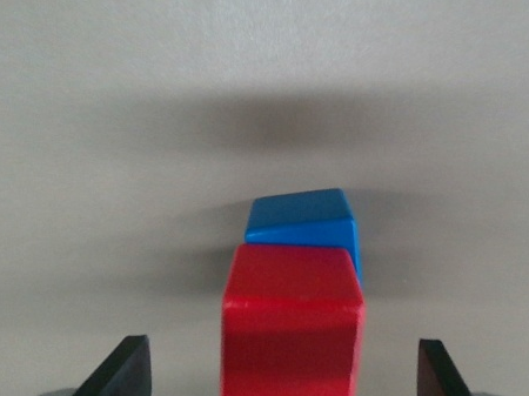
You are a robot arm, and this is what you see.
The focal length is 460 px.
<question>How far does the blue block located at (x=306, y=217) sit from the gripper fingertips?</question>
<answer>About 2.5 in</answer>
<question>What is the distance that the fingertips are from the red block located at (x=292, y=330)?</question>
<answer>About 0.5 in</answer>
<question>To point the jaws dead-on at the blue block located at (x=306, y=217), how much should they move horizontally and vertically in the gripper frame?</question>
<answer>0.2 in right, 1.5 in up</answer>
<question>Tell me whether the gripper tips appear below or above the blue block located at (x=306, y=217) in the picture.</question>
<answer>Below</answer>
